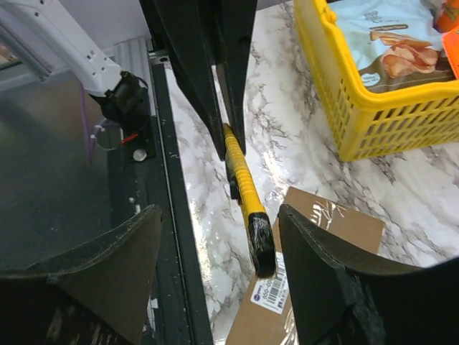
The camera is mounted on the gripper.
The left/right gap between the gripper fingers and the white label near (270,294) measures 6 cm right.
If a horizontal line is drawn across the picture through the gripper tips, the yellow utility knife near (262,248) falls below it.
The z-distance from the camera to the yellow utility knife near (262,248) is 12 cm.
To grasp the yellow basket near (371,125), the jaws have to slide right.
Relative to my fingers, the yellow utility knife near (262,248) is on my right.
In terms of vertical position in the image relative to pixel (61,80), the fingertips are further down.
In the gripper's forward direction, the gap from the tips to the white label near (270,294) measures 4 cm.
